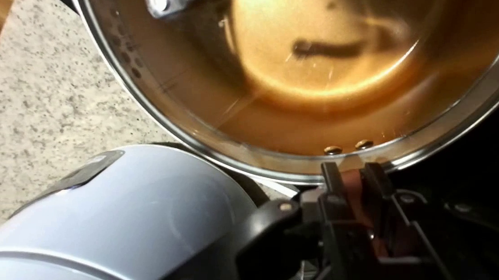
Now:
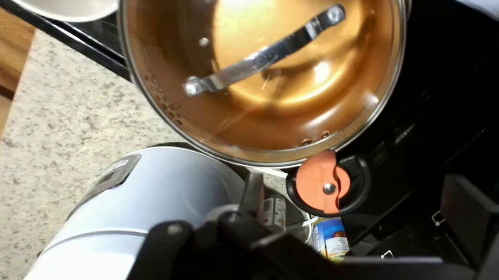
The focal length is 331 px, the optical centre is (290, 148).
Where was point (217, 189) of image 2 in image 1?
[217, 210]
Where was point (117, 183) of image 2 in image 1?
[79, 183]
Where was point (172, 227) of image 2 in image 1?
on the gripper
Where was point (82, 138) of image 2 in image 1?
[62, 124]
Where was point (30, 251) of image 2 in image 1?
out of view
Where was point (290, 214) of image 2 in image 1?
hidden
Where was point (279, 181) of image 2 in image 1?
hidden
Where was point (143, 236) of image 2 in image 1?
[83, 266]
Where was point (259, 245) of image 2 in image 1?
on the gripper
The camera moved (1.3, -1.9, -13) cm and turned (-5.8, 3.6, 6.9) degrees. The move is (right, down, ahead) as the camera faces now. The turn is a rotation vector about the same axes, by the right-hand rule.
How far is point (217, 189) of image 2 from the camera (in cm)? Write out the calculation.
Same point in image 1: (217, 210)
Lens distortion: small
Without the rotation = (217, 210) rotated by (5.8, -3.6, -6.9) degrees = (202, 186)
Disparity in x = 202 - 217 = -15 px
Pixels from centre = 202 - 290 = -88 px
Depth = (focal length × move right - pixels from centre × move ahead) / disparity = (331 × 1.3 - (-88) × (-13)) / (-15) = (430.3 - 1144) / (-15) = -713.7 / (-15) = 47.6 cm
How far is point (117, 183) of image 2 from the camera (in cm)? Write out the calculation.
Same point in image 1: (79, 183)
Lens distortion: small
Without the rotation = (79, 183) rotated by (5.8, -3.6, -6.9) degrees = (55, 177)
Disparity in x = 55 - 117 = -62 px
Pixels from centre = 55 - 290 = -235 px
Depth = (focal length × move right - pixels from centre × move ahead) / disparity = (331 × 1.3 - (-235) × (-13)) / (-62) = (430.3 - 3055) / (-62) = -2624.7 / (-62) = 42.3 cm
